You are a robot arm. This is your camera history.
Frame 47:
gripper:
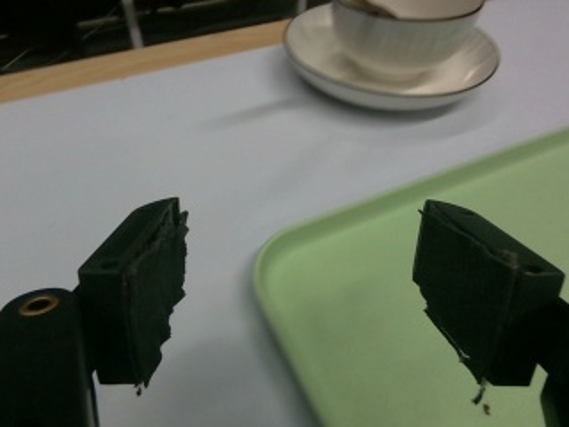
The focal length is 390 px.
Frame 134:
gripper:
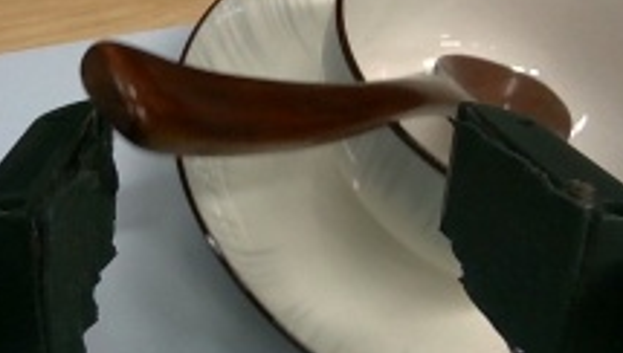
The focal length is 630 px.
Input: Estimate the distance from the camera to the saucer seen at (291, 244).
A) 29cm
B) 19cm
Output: B
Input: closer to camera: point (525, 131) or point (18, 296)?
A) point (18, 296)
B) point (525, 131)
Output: A
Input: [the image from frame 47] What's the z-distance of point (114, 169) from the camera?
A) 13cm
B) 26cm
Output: B
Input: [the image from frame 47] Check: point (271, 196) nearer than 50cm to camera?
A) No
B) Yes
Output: B
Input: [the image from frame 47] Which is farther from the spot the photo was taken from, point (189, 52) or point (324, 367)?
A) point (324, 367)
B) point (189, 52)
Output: B
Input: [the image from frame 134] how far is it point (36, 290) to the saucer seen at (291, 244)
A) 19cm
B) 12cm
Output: B
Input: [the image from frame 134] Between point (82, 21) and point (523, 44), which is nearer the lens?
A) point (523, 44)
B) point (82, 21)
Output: A
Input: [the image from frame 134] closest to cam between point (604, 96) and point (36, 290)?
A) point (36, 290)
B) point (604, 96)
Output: A
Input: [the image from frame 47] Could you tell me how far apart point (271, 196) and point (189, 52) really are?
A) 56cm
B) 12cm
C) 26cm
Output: C
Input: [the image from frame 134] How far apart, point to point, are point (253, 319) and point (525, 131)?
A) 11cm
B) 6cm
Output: A
